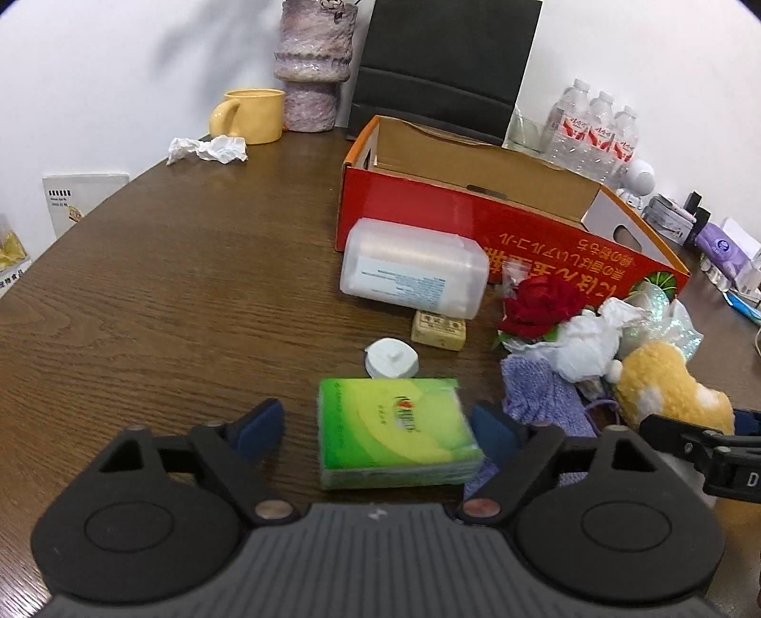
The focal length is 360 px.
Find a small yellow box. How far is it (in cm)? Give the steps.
Pixel: (439, 329)
Endpoints: (411, 326), (465, 337)
Apparent size = sqrt((465 - 411)^2 + (337 - 326)^2) = 55 px
True size ≈ 3.4 cm
Distance from the camera = focal length * true size / apparent size = 360 * 3.4 / 55 = 22.3 cm
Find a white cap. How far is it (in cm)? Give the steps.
Pixel: (391, 358)
Endpoints: (365, 358), (418, 358)
Apparent size = 418 - 365 = 53 px
True size ≈ 2.9 cm
Distance from the camera = focal length * true size / apparent size = 360 * 2.9 / 53 = 19.7 cm
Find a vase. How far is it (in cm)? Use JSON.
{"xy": [312, 62], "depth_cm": 44.5}
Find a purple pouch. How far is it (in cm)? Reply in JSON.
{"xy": [547, 395], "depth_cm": 16.6}
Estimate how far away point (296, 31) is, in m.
0.41
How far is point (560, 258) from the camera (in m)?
0.25
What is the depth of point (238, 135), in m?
0.44
